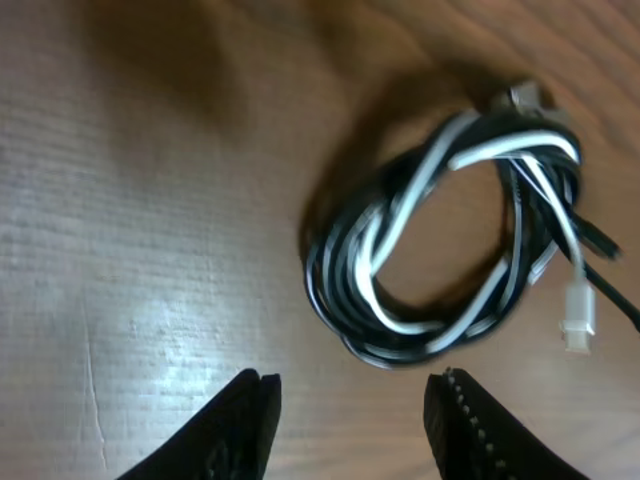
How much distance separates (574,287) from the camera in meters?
0.153

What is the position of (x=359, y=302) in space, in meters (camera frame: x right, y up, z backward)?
(0.015, -0.024, -0.165)

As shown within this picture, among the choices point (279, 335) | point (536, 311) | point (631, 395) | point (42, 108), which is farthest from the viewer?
point (631, 395)

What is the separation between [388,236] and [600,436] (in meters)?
0.299

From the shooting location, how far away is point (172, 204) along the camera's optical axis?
144mm

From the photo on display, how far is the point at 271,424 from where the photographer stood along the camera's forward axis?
100 mm

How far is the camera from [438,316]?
19.4 cm

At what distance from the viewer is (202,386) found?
6.95 inches

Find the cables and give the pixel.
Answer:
[331,288]

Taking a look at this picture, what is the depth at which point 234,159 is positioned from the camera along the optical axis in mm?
145

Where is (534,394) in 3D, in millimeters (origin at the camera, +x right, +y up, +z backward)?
(133, -96, -259)

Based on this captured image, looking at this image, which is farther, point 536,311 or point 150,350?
point 536,311

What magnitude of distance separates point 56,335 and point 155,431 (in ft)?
0.188

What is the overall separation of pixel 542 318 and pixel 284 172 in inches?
6.74

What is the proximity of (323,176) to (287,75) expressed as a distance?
1.44 inches

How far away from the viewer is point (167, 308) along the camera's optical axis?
0.159 m

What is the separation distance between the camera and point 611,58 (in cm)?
17.7

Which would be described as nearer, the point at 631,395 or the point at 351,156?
the point at 351,156
